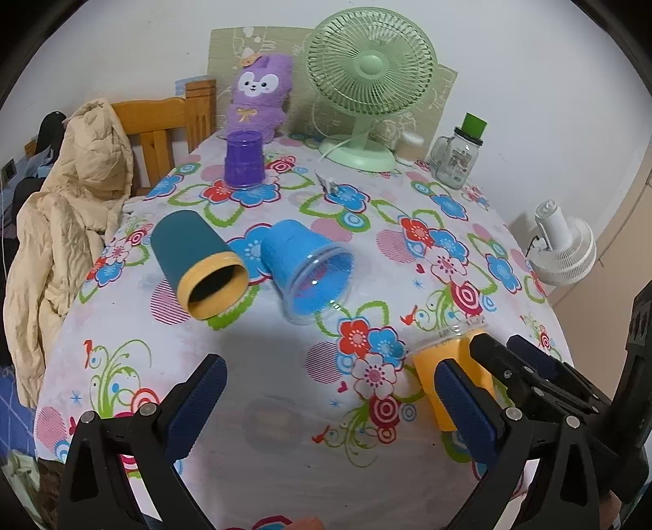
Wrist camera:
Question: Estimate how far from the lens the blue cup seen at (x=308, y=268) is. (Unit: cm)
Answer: The blue cup seen at (x=308, y=268) has a depth from the camera of 17.6 centimetres.

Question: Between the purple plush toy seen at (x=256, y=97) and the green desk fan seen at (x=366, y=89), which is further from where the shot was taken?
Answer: Of the green desk fan seen at (x=366, y=89) and the purple plush toy seen at (x=256, y=97), the more distant from the viewpoint is the purple plush toy.

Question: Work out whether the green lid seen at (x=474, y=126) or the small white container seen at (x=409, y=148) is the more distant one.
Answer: Out of the green lid seen at (x=474, y=126) and the small white container seen at (x=409, y=148), the one further from the camera is the small white container.

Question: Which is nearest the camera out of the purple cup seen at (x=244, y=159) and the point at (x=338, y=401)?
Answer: Between the purple cup seen at (x=244, y=159) and the point at (x=338, y=401), the one more in the foreground is the point at (x=338, y=401).

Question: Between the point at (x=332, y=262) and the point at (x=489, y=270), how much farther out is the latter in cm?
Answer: Seen from the camera, the point at (x=489, y=270) lies further off than the point at (x=332, y=262) by about 8.9 centimetres.

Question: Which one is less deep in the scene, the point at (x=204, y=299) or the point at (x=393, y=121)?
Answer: Depth-wise, of the point at (x=204, y=299) and the point at (x=393, y=121), the nearer is the point at (x=204, y=299).

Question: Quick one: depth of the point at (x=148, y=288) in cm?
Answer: The point at (x=148, y=288) has a depth from the camera of 21.0 centimetres.

